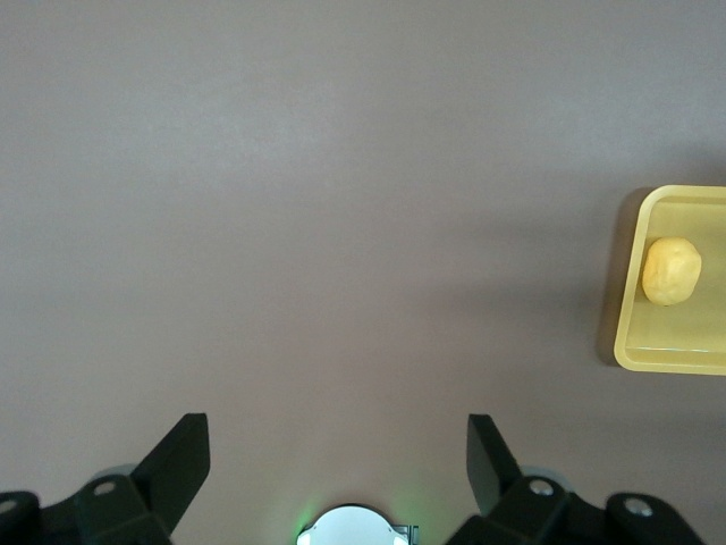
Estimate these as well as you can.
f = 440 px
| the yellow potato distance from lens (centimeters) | 56.4 |
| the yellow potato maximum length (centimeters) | 9.0 |
